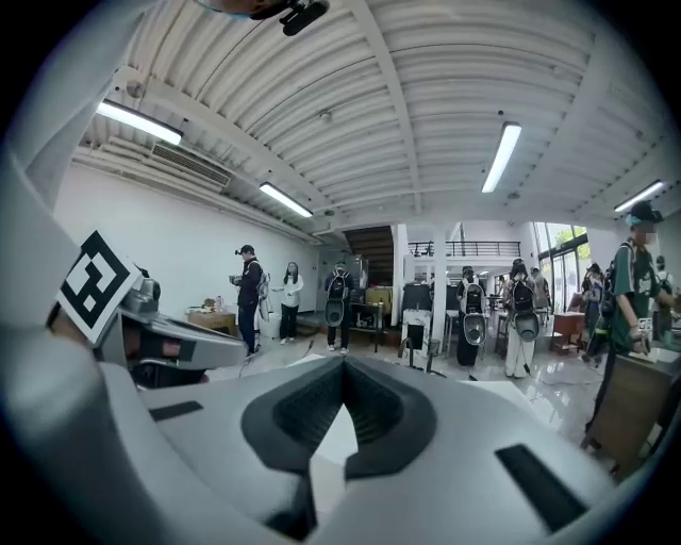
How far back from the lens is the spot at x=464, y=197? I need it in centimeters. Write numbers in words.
Two hundred forty-five centimetres
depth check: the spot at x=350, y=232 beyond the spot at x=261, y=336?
Yes
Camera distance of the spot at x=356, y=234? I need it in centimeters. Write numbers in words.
Four hundred forty-five centimetres
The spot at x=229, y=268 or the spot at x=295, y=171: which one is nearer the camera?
The spot at x=295, y=171
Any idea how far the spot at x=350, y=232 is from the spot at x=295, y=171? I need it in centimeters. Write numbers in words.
Two hundred forty-seven centimetres
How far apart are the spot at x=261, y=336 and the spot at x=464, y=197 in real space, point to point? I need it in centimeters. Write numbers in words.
Five hundred thirteen centimetres
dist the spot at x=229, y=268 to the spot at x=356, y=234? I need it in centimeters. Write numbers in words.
Three hundred thirty centimetres
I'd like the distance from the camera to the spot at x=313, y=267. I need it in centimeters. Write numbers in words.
Five hundred thirty centimetres
